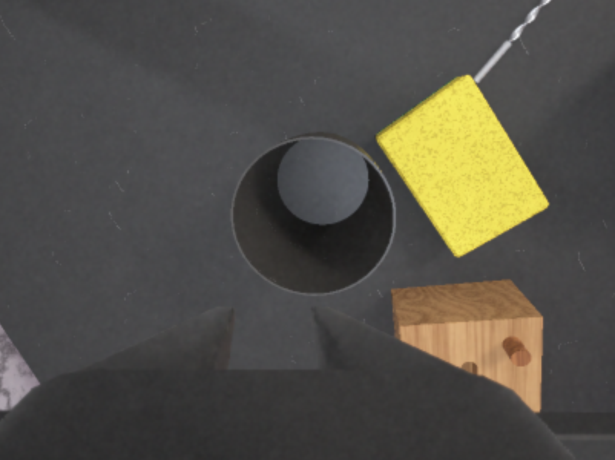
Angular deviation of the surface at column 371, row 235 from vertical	3 degrees
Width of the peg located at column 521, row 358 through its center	0.012 m
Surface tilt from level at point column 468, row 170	0 degrees
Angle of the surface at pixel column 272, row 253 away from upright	3 degrees
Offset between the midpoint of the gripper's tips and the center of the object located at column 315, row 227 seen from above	0.004 m
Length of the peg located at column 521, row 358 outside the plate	0.017 m
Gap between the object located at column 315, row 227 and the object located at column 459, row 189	0.011 m
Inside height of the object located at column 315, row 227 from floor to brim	0.110 m
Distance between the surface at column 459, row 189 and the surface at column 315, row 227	0.106 m
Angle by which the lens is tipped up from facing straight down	18 degrees
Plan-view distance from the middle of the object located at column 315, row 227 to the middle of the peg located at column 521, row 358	0.166 m
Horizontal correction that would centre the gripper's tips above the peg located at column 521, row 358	0.170 m
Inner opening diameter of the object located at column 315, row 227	0.084 m
